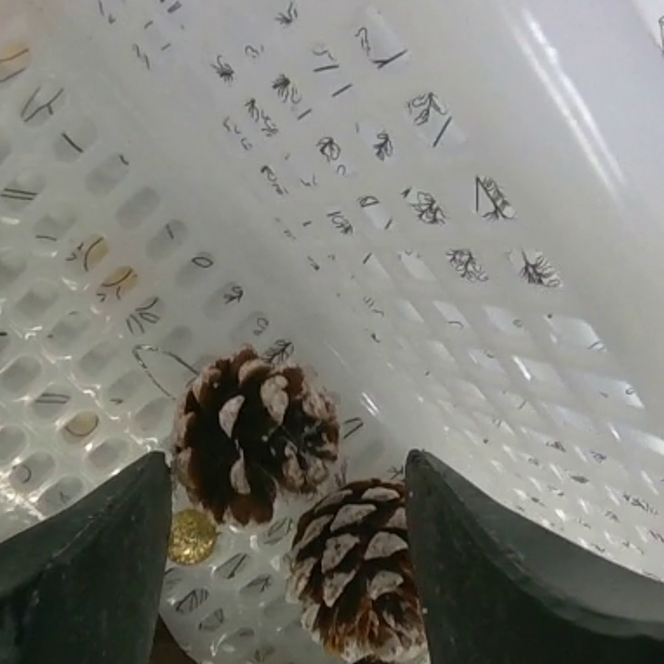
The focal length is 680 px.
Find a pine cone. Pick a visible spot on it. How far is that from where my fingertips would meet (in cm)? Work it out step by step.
Where the fingertips would meet: pixel (283, 473), depth ≈ 14.9 cm
Pine cone: pixel (256, 424), depth ≈ 14.9 cm
Ahead = object depth − fingertip depth = 14.9 − 14.9 = 0.0 cm
Right of the fingertips ≈ -0.6 cm
Down from the fingertips ≈ -1.1 cm
Straight-line distance = √(ahead² + right² + down²) = √(0.0² + (-0.6)² + (-1.1)²) = 1.3 cm
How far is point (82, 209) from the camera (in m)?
0.151
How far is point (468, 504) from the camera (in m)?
0.107
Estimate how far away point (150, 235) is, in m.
0.155
